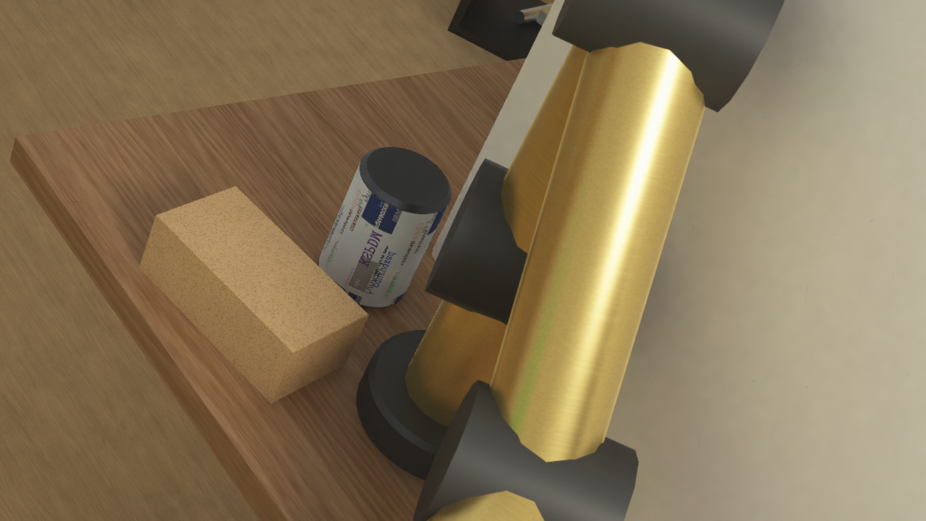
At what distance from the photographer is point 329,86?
2536 millimetres

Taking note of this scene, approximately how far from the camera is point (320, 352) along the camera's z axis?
1030 millimetres

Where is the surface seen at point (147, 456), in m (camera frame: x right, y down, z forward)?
(-0.392, 0.243, 1.804)

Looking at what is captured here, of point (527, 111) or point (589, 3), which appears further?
point (527, 111)

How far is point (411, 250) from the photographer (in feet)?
3.612

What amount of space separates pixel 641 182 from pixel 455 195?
0.485 metres

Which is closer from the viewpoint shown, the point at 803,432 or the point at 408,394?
the point at 803,432

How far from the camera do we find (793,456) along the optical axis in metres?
0.871

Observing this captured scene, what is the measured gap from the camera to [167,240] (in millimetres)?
1043

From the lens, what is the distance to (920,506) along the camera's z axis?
2.596 ft

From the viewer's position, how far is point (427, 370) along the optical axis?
1.014 m

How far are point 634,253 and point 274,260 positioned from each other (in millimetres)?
326

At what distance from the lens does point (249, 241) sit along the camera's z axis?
1058 millimetres

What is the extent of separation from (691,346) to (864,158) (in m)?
0.187

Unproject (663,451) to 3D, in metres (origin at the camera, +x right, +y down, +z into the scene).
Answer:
(0.134, 0.128, 0.972)

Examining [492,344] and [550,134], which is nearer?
[550,134]

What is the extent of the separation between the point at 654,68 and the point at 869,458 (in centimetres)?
25.1
